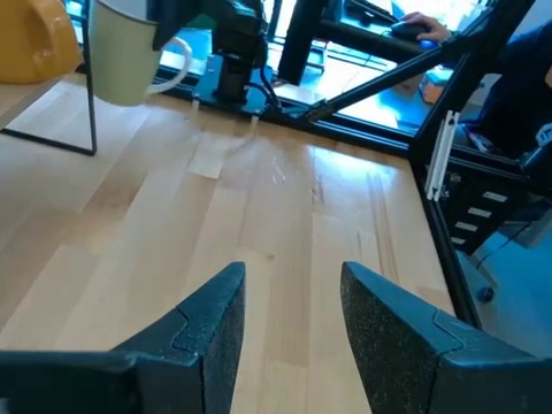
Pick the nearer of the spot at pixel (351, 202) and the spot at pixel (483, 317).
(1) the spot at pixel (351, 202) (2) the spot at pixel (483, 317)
1

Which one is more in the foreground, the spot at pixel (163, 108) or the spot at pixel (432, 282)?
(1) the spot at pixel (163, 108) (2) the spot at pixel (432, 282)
2

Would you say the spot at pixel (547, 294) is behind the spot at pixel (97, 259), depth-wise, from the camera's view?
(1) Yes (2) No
1

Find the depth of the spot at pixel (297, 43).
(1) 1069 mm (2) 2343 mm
1

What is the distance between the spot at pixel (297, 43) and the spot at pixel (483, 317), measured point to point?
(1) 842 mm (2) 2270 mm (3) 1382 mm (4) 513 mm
3

